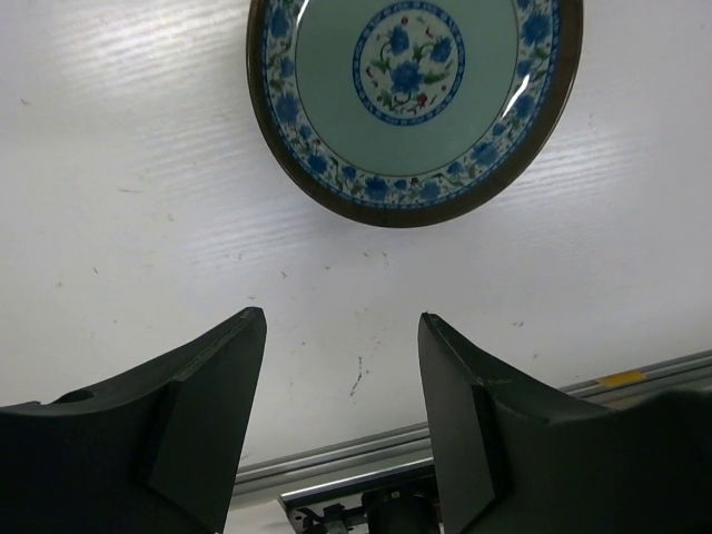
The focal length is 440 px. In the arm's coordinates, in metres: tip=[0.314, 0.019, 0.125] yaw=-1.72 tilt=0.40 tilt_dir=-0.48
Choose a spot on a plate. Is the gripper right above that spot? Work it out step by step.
Plate: at (402, 110)
Spot straight below the gripper: (319, 204)
Offset right in the picture ≈ 0.041 m
Offset up in the picture ≈ 0.053 m
Picture right, in the arm's axes = (cos(yaw), sin(yaw)) = (cos(-1.72), sin(-1.72)) = (-0.149, -0.989)
Picture up, in the arm's axes = (-sin(yaw), cos(yaw)) = (0.989, -0.149)
Move = offset right × picture right + offset up × picture up = 0.041 × (-0.149, -0.989) + 0.053 × (0.989, -0.149) = (0.046, -0.048) m
Target = tip + move = (0.314, 0.019) + (0.046, -0.048) = (0.360, -0.029) m
Distance to move = √(0.046² + (-0.048)²) = 0.066 m
Lined up (within 0.02 m)? 0.066 ≥ 0.02, so no
